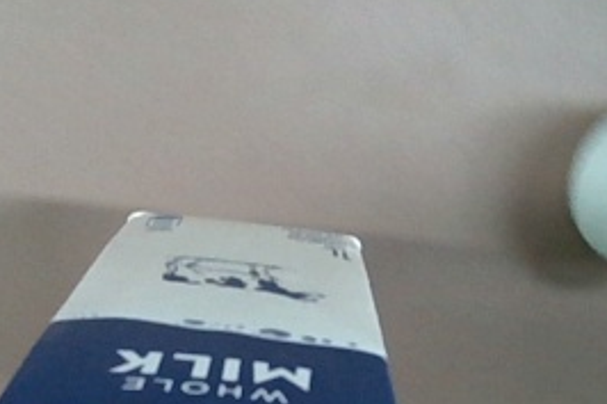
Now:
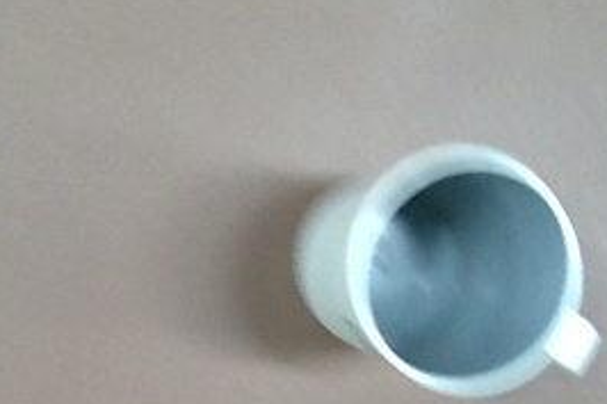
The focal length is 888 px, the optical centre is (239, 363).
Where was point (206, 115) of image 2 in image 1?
[495, 51]
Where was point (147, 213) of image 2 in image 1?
[438, 149]
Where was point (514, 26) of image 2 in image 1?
out of view
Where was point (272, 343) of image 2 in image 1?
[546, 263]
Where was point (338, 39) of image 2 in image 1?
out of view
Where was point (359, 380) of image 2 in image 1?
out of view
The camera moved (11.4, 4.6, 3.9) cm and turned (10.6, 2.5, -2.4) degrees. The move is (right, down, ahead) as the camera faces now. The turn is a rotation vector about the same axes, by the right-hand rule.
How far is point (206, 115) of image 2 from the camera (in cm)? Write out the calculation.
Same point in image 1: (495, 51)
Lens distortion: small
Without the rotation = (495, 51) rotated by (-10.6, -2.5, 2.4) degrees = (452, 238)
Parallax in x = 452 - 206 = 246 px
Pixels from centre = 452 - 239 = 213 px
Depth = (focal length * move right - pixels from centre * move ahead) / parallax = (888 * 11.4 - 213 * 3.9) / 246 = (10123.2 - 830.7) / 246 = 9292.5 / 246 = 37.8 cm
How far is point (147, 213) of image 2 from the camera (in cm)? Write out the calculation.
Same point in image 1: (438, 149)
Lens distortion: small
Without the rotation = (438, 149) rotated by (-10.6, -2.5, 2.4) degrees = (398, 326)
Parallax in x = 398 - 147 = 251 px
Pixels from centre = 398 - 239 = 159 px
Depth = (focal length * move right - pixels from centre * move ahead) / parallax = (888 * 11.4 - 159 * 3.9) / 251 = (10123.2 - 620.1) / 251 = 9503.1 / 251 = 37.9 cm
